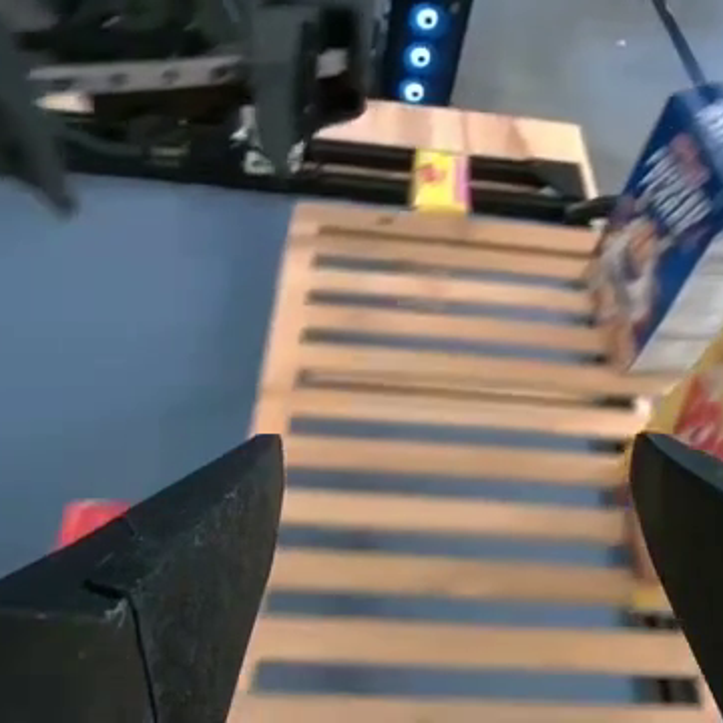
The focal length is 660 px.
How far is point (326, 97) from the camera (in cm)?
30.6
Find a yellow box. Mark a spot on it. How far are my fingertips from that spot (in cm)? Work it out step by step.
Where the fingertips would meet: at (473, 468), depth ≈ 10.9 cm
Yellow box: at (440, 169), depth ≈ 51.1 cm
Ahead = object depth − fingertip depth = 51.1 − 10.9 = 40.2 cm
Right of the fingertips ≈ 1.4 cm
Down from the fingertips ≈ -16.4 cm
Straight-line distance = √(ahead² + right² + down²) = √(40.2² + 1.4² + (-16.4)²) = 43.4 cm
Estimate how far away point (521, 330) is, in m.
0.356
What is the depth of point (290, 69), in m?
0.255
